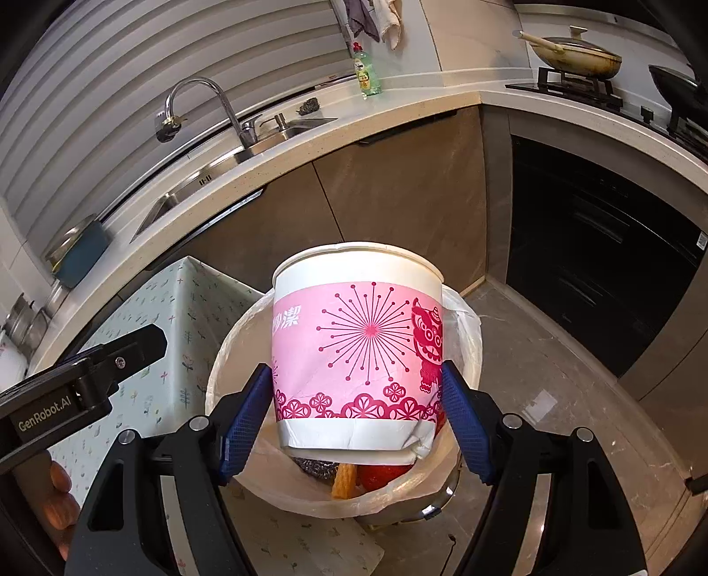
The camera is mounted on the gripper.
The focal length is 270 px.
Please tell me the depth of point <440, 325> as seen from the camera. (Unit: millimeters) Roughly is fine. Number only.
121
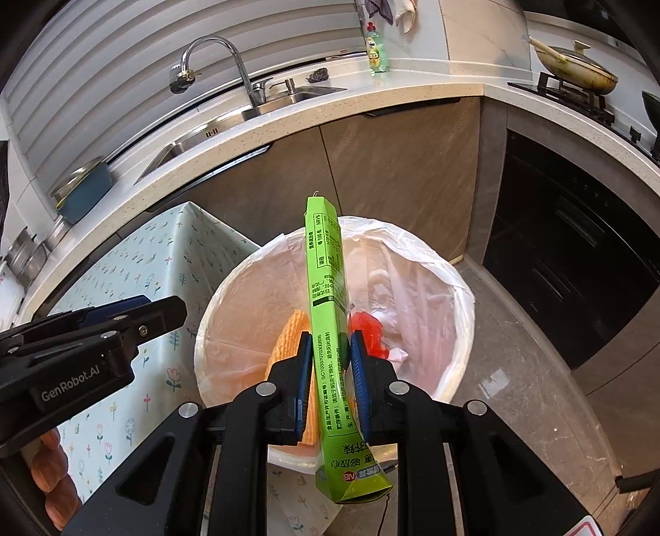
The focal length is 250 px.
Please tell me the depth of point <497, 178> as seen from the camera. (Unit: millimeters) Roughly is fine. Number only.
642
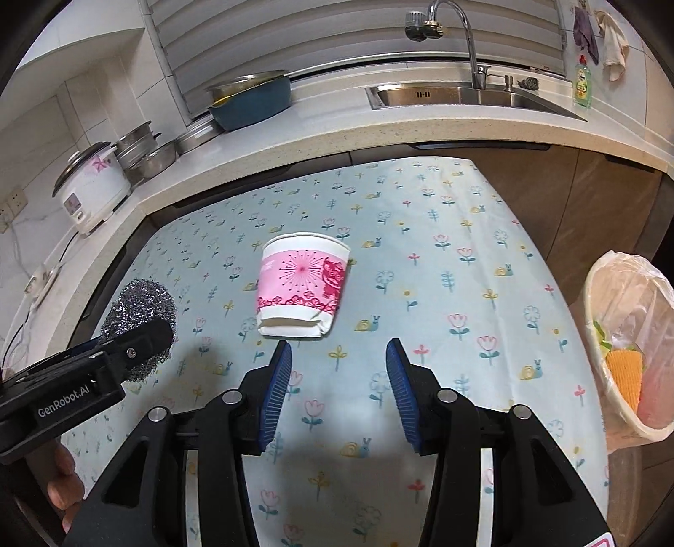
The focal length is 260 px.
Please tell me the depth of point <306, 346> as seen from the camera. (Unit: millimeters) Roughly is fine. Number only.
207
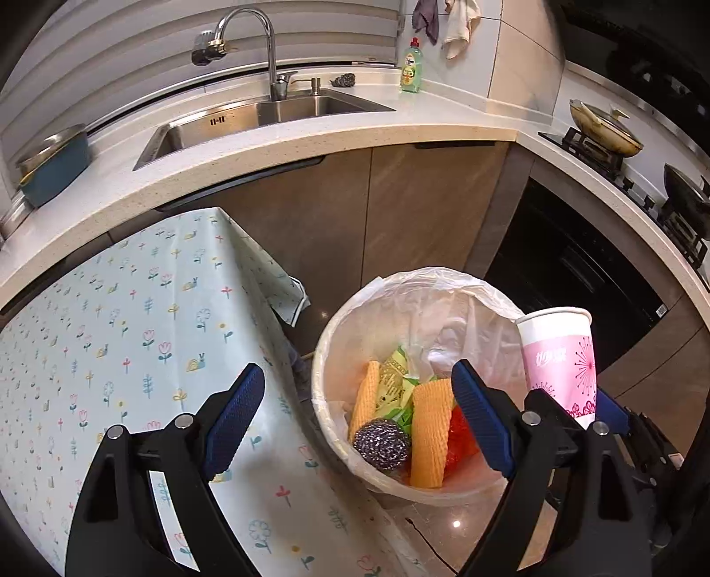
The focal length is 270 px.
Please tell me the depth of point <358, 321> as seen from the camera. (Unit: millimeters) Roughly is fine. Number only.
297
